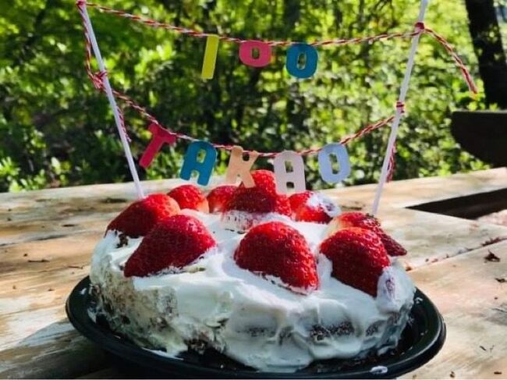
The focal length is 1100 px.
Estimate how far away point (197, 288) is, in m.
0.494
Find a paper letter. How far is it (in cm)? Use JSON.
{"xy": [210, 57], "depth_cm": 57.5}
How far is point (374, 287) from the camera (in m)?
0.503
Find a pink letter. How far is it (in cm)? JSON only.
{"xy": [156, 143], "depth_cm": 58.7}
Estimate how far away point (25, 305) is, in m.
0.608
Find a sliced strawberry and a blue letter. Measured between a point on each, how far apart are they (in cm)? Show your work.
Sliced strawberry: pixel (170, 246), depth ≈ 50.7 cm
Blue letter: pixel (198, 165), depth ≈ 57.6 cm
Gap across the image ≈ 4.1 cm
Depth gap = 57.6 − 50.7 = 6.9 cm
Straight-line distance = √(gap across the image² + depth gap²) = √(4.1² + 6.9²) = 8.0 cm
